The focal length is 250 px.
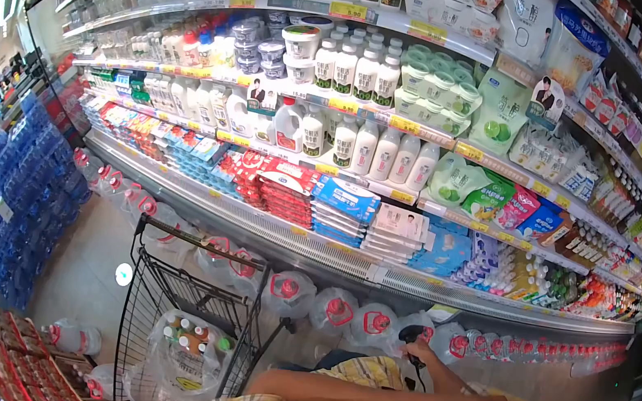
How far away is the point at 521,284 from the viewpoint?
3.161 feet

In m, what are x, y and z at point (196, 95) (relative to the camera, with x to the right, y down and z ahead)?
(-0.535, -0.444, 0.916)

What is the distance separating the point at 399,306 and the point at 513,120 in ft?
3.23

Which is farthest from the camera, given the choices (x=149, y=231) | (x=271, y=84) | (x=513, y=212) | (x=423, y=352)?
(x=149, y=231)

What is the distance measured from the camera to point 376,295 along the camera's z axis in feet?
4.00

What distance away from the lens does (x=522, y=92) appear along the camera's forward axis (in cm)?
46.4

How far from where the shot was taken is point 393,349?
107.6 centimetres

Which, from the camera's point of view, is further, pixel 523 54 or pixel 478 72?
pixel 478 72

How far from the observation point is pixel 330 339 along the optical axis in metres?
1.24

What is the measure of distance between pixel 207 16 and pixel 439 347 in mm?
1917

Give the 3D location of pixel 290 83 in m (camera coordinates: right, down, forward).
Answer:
(-0.096, -0.364, 0.719)

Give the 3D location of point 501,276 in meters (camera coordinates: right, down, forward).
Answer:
(0.927, 0.406, 1.008)

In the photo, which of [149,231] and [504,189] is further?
[149,231]

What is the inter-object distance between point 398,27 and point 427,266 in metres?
0.99

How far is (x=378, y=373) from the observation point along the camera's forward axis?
0.50 m

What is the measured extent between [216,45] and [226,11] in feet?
1.00

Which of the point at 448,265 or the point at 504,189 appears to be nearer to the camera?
the point at 504,189

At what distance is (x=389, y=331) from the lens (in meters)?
1.05

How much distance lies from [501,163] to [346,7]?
0.62 meters

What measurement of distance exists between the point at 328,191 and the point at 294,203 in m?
0.22

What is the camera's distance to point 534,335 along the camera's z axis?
98.7 cm

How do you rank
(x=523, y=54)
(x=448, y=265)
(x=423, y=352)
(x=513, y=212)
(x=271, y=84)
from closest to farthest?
(x=523, y=54) < (x=423, y=352) < (x=271, y=84) < (x=513, y=212) < (x=448, y=265)

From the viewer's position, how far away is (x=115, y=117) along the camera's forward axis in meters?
1.15
